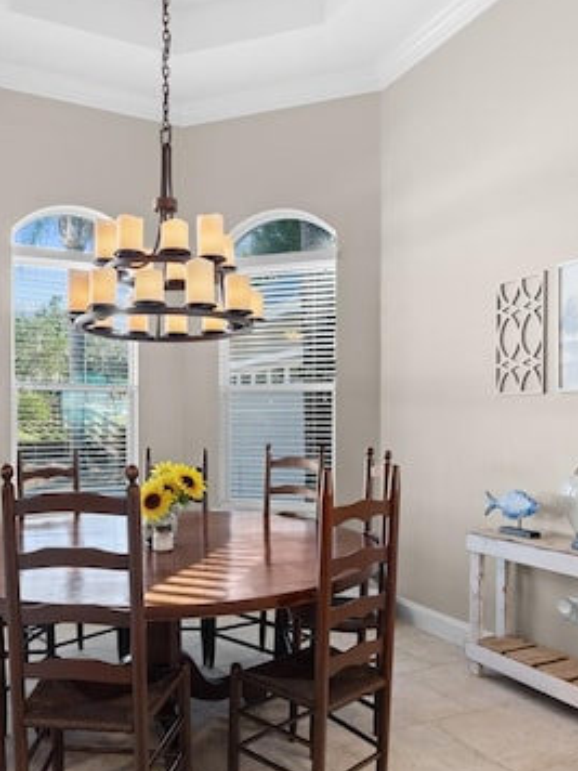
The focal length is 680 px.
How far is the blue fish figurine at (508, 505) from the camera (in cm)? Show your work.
Edge pixels: (485, 503), (539, 506)
Physical size: about 26.1 cm
Size in pixels = sqrt((539 - 485)^2 + (506 - 503)^2) = 54 px
Depth = focal length * physical size / size in pixels = 680 * 26.1 / 54 = 328.7 cm
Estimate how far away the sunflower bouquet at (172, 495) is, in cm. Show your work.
Edge pixels: (139, 490), (206, 490)
Physical size: about 25.8 cm
Size in pixels = 206 - 139 = 67 px
Depth = focal length * physical size / size in pixels = 680 * 25.8 / 67 = 261.9 cm
